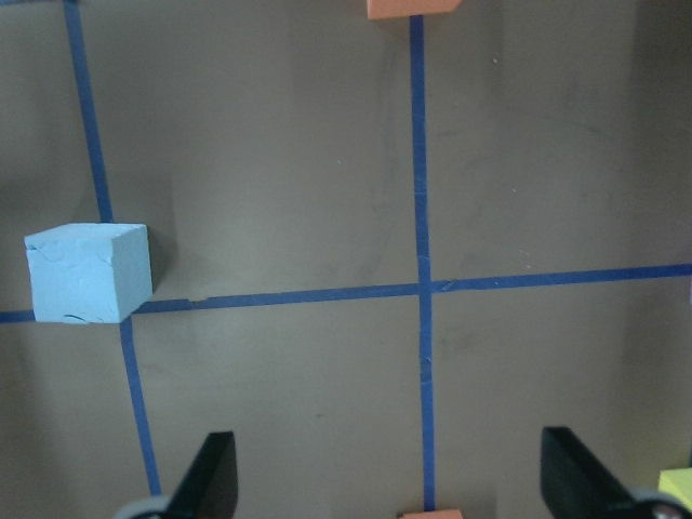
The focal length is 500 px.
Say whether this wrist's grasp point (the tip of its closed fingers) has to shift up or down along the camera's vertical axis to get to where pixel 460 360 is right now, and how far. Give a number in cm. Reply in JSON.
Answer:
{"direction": "down", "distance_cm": 2.6}

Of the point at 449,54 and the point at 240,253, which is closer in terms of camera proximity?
the point at 449,54

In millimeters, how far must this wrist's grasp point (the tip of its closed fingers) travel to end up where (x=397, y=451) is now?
302

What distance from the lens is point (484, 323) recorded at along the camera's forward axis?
1.344ft

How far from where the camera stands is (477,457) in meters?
0.441

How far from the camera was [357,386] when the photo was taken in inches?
16.69

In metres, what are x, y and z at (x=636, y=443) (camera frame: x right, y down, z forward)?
(0.252, 0.161, 0.438)

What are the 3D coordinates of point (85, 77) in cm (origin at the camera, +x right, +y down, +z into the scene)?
(-19.0, -13.2, 36.3)

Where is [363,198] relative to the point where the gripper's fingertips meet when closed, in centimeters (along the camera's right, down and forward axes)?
(0.0, -10.4, 22.4)

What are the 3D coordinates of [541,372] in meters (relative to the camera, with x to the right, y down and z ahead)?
(0.161, 0.094, 0.420)

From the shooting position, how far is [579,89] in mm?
364

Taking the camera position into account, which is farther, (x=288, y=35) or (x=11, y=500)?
(x=11, y=500)

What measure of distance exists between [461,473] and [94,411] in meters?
0.324

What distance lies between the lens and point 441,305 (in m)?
0.406

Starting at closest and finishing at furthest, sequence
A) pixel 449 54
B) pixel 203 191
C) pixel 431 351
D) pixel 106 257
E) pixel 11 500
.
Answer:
pixel 106 257 < pixel 449 54 < pixel 203 191 < pixel 431 351 < pixel 11 500

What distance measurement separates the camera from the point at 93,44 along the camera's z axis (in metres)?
0.357

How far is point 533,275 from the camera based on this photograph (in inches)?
15.72

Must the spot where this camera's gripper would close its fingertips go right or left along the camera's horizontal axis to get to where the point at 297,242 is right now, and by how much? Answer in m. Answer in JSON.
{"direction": "left", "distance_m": 0.051}

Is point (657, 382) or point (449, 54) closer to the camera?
point (449, 54)

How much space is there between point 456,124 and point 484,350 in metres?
0.183

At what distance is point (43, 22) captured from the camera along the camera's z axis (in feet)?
1.160

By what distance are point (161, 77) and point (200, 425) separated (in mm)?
284

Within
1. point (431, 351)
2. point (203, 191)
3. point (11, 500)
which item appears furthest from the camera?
point (11, 500)

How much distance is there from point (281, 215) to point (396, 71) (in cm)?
13.5

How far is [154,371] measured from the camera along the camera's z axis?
42.2 centimetres

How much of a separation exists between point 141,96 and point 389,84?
181 mm

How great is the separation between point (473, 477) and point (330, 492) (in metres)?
0.128
